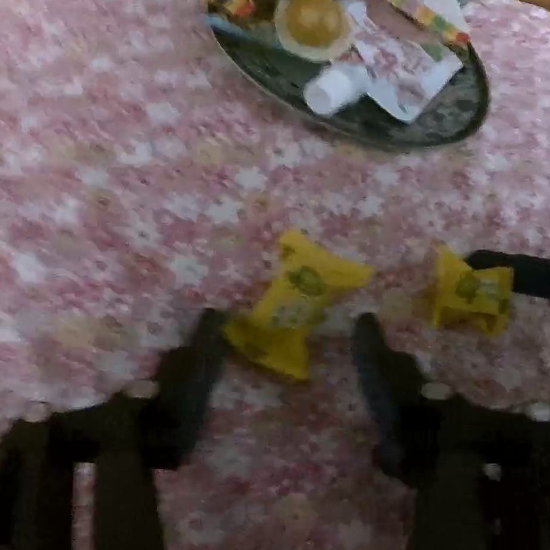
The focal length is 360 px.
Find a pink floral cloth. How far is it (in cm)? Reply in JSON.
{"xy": [54, 171], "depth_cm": 12.4}
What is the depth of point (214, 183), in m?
0.139
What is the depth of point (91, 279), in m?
0.114
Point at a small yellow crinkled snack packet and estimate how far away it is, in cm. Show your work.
Position in the image: (312, 278)
Endpoints: (259, 363), (328, 251)
Size in pixels = √((328 - 259)² + (363 - 251)²) = 132 px
Actual size ≈ 4.6 cm
Depth = focal length × actual size / size in pixels = 360 × 4.6 / 132 = 12.5 cm
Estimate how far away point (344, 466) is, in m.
0.104
